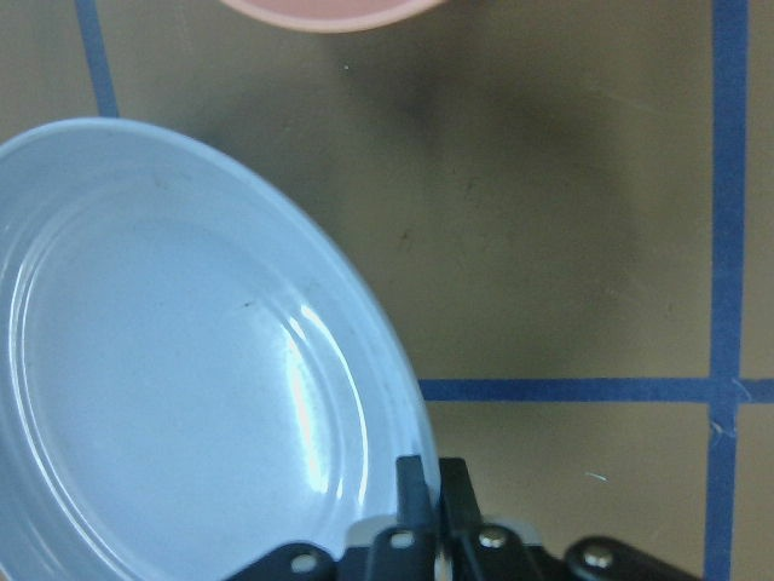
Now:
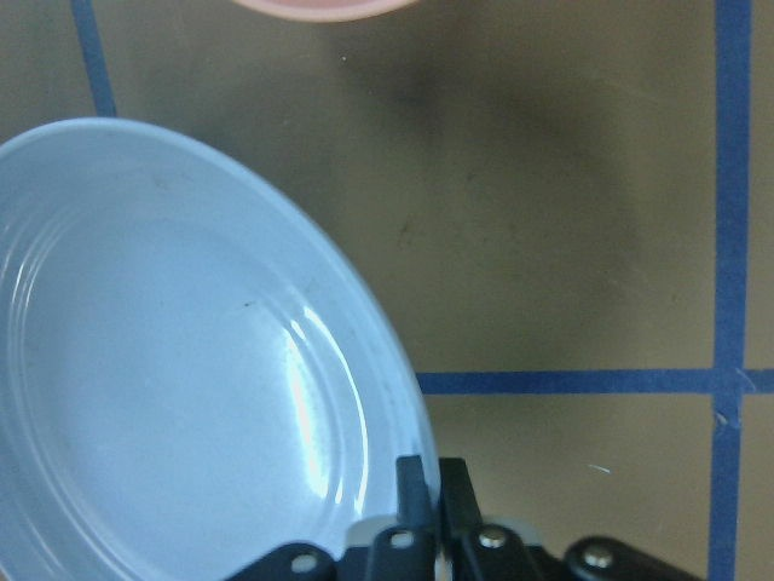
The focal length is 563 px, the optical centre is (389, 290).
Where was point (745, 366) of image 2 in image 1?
[741, 375]
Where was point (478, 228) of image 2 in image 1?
[477, 236]
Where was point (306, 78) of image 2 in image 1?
[308, 86]
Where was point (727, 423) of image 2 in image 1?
[723, 432]
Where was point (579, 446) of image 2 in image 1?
[576, 453]
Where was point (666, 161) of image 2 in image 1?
[664, 172]
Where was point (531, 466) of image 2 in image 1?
[528, 473]
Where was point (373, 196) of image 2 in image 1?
[373, 204]
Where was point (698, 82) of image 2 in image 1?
[696, 95]
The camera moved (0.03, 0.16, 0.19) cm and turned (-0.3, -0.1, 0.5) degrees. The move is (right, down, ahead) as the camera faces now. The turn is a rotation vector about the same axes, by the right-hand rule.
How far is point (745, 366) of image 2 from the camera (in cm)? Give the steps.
Match in image 1: (741, 375)
Lens distortion: small
With the camera's turn undone = (741, 375) rotated by (0.3, 0.1, -0.5) degrees = (743, 369)
Disparity in y = 369 − 366 = 3 px, too small to triangulate
Depth by eye ≈ 20.5 cm
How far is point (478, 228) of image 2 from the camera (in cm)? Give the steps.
Match in image 1: (477, 236)
Lens distortion: small
With the camera's turn undone = (477, 236) rotated by (0.3, 0.1, -0.5) degrees = (478, 232)
Disparity in y = 232 − 228 = 4 px, too small to triangulate
Depth by eye ≈ 21.6 cm
